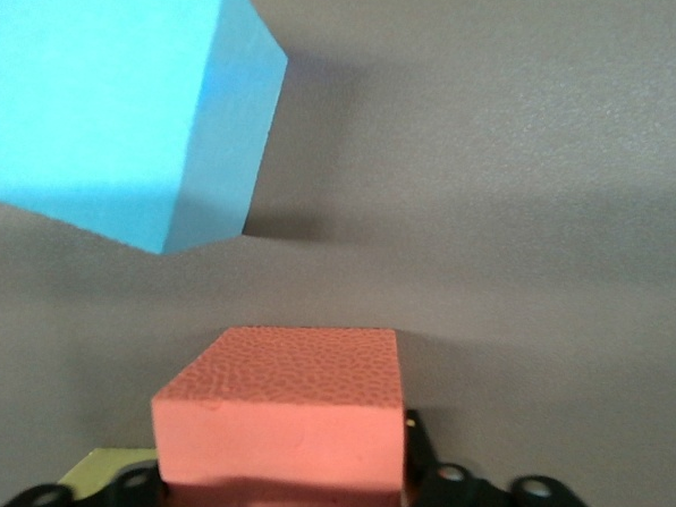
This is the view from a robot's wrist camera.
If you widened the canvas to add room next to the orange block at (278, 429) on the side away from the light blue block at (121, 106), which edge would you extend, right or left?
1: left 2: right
2: right
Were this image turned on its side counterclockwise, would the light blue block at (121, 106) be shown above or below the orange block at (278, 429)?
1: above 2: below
2: below
